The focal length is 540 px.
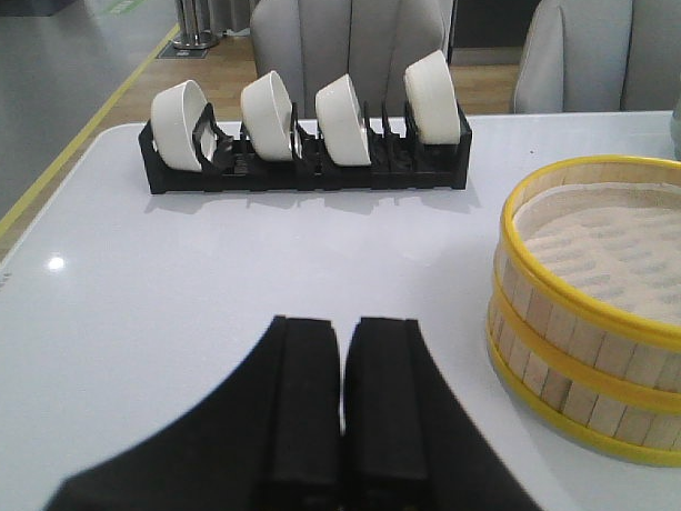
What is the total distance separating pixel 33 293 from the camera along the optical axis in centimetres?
54.7

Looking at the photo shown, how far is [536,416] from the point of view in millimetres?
425

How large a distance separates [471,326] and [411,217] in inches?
7.27

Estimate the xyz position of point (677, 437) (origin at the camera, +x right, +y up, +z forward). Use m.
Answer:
(0.226, -0.122, 0.372)

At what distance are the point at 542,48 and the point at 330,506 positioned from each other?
1.04m

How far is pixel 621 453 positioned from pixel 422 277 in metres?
0.23

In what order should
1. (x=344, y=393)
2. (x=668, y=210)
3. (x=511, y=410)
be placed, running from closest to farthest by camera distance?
1. (x=344, y=393)
2. (x=511, y=410)
3. (x=668, y=210)

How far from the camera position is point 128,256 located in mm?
593

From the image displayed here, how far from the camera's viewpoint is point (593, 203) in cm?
46.4

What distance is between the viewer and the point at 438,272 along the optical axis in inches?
22.24

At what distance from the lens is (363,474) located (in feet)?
0.24

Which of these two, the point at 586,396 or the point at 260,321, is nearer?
the point at 586,396

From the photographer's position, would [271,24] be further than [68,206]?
Yes

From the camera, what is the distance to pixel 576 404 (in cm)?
39.2

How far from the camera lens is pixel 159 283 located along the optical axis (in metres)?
0.56

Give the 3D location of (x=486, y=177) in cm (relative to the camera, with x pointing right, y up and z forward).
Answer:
(19.3, 10.4, 71.9)

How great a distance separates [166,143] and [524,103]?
2.027 feet

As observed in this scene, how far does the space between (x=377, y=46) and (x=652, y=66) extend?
64.8 cm

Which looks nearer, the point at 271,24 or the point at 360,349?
the point at 360,349

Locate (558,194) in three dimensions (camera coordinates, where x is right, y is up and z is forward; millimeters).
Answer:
(180, 50, 448)

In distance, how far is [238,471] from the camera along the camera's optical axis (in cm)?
6.9

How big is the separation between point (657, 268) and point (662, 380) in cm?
9.3

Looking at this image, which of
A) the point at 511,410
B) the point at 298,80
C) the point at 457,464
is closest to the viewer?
the point at 457,464
